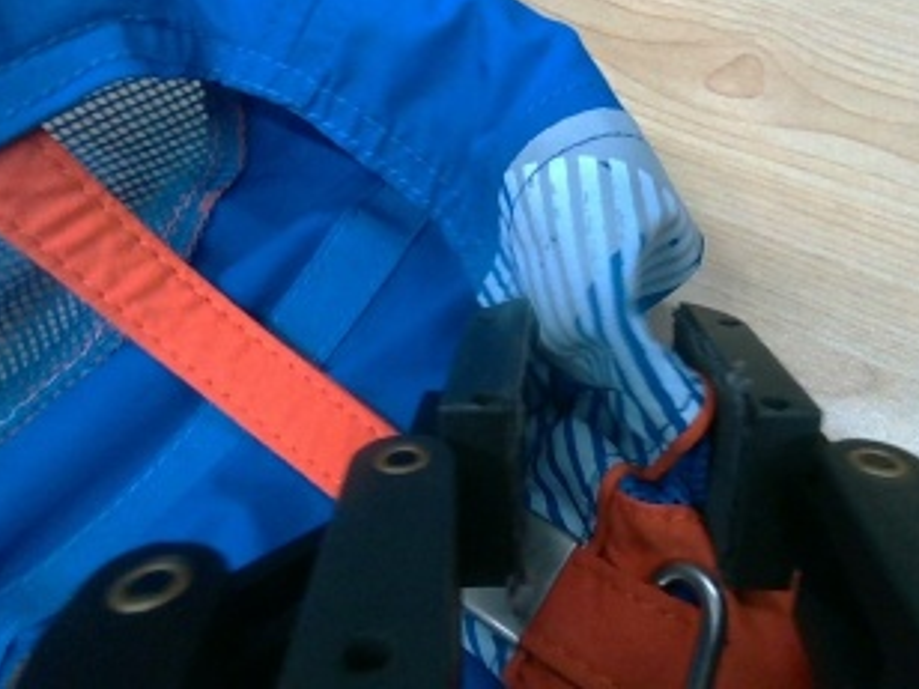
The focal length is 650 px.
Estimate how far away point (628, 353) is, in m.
0.081
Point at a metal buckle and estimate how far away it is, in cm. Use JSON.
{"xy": [696, 606], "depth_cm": 7.1}
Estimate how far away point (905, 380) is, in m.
0.115
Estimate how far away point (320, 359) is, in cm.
9.9
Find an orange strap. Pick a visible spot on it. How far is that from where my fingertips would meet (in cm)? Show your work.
Where the fingertips would meet: at (587, 368), depth: about 11.2 cm
Orange strap: at (171, 299), depth: about 9.1 cm
Forward = object depth - fingertip depth = 9.1 - 11.2 = -2.1 cm
Right of the fingertips: about -6.0 cm
Down from the fingertips: about -1.1 cm
Distance = sqrt(forward^2 + right^2 + down^2) = sqrt((-2.1)^2 + (-6.0)^2 + (-1.1)^2) = 6.5 cm
